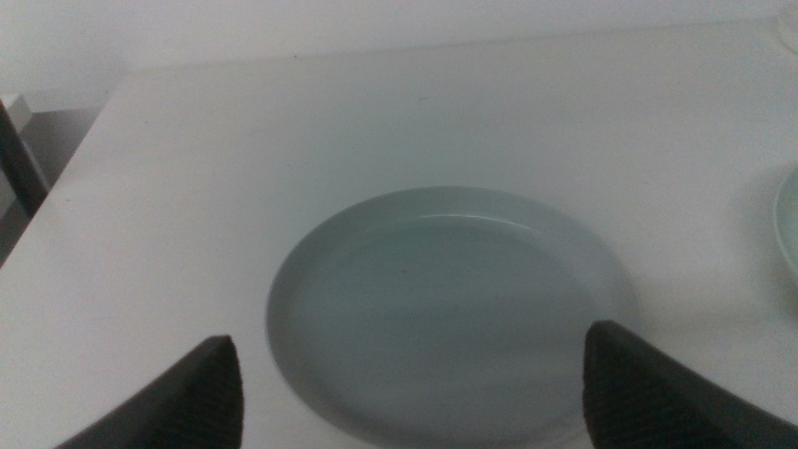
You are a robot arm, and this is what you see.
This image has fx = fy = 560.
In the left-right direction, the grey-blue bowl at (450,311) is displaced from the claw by 2.4 cm right.
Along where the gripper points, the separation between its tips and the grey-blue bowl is 16.8 cm.
